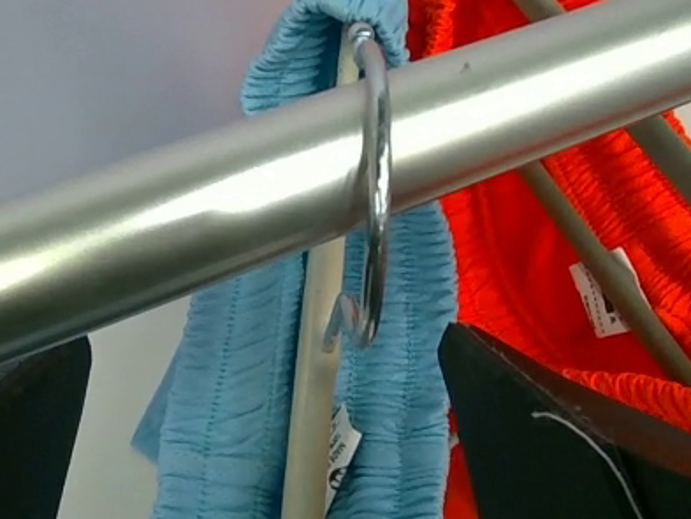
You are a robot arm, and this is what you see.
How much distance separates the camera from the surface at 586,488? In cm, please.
roughly 9.0 cm
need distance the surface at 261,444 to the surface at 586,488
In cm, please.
roughly 10.9 cm
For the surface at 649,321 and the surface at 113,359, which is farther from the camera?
the surface at 113,359
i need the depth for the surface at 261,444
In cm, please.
roughly 18.3 cm
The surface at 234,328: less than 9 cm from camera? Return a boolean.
false
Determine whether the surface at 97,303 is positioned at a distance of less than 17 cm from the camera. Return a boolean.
true
